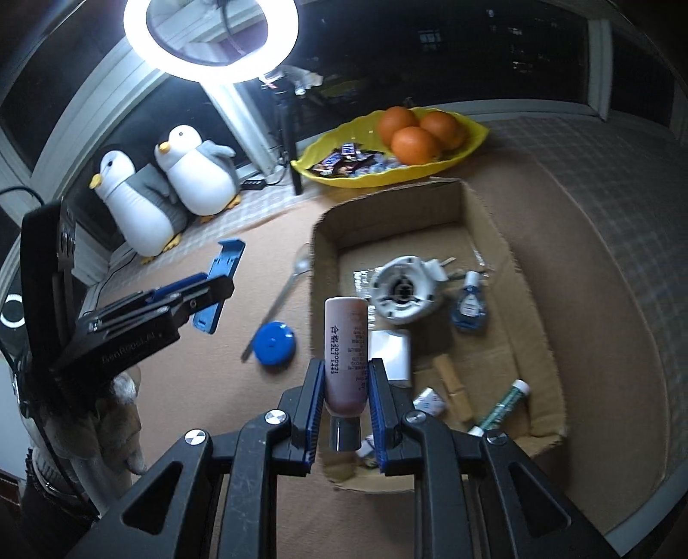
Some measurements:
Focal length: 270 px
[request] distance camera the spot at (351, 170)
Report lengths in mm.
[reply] 370 mm.
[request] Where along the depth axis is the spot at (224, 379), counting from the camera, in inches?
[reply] 11.3 in.
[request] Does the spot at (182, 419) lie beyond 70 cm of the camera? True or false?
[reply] False.
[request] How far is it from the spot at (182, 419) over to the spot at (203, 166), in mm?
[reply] 422 mm.
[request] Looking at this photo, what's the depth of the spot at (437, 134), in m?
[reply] 0.316 m.
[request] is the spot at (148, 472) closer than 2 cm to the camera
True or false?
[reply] False.
